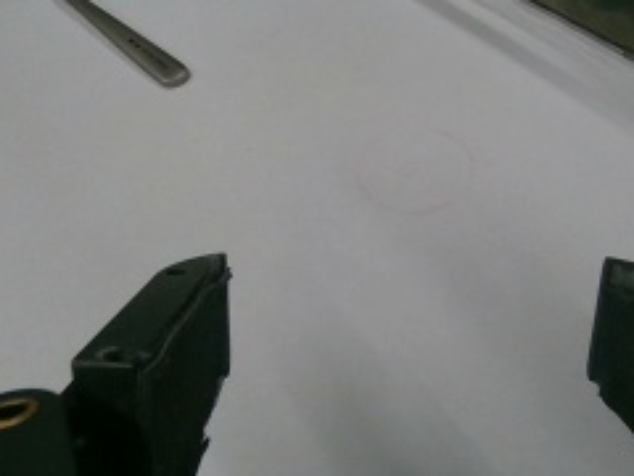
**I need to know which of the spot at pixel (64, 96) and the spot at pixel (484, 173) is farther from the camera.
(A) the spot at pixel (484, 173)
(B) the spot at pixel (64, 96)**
B

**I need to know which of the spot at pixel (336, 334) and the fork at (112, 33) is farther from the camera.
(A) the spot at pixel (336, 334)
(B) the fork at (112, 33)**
B

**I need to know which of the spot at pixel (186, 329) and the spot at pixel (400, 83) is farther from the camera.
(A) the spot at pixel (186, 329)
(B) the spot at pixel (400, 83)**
B

